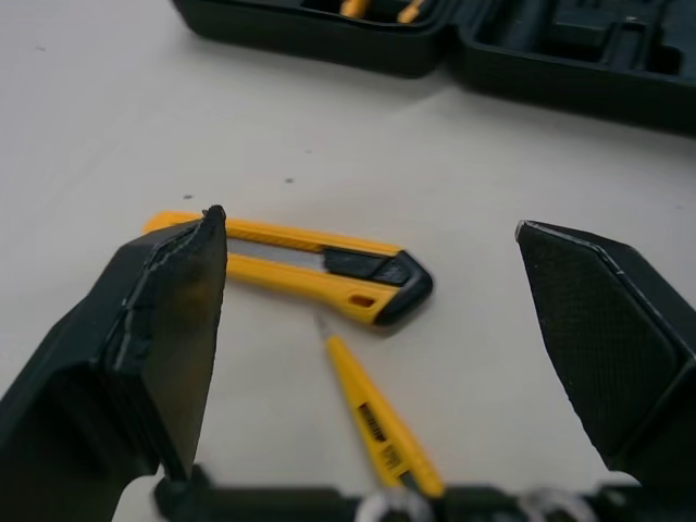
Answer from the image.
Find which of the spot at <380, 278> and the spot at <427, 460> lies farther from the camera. the spot at <380, 278>
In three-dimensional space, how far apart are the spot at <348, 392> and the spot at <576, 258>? about 0.118 meters
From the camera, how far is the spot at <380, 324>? about 0.182 meters
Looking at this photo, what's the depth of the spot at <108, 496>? about 0.061 meters
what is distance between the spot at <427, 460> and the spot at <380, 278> about 0.074 meters
